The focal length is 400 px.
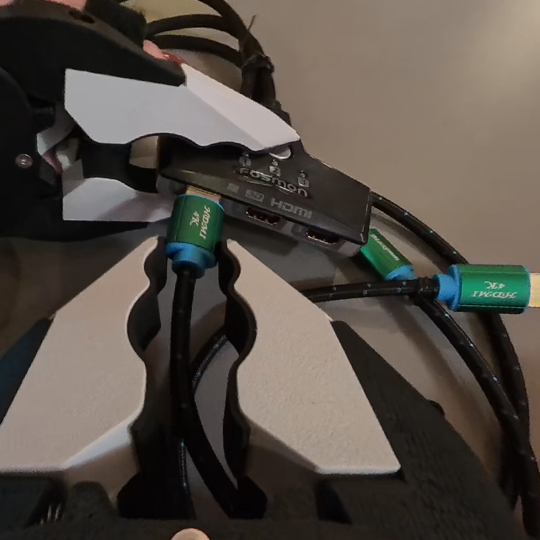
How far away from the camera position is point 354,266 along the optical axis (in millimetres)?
204

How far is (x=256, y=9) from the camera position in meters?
0.300

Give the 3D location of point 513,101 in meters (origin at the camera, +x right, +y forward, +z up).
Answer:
(0.141, 0.278, 0.101)

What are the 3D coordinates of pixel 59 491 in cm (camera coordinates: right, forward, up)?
(-3.3, 5.7, -3.5)

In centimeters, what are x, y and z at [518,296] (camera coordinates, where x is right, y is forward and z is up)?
(9.1, 17.4, -1.0)

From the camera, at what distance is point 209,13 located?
290 millimetres

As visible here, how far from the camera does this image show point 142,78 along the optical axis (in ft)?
0.420

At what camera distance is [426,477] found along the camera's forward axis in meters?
0.068

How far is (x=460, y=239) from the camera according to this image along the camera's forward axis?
0.221 m

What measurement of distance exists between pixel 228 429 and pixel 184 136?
4.40 inches

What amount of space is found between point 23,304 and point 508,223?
242mm

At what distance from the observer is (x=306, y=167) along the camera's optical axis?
17.9 cm

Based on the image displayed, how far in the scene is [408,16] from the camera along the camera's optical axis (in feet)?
1.024

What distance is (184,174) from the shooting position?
0.502 ft

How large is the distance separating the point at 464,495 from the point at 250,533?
0.112 ft
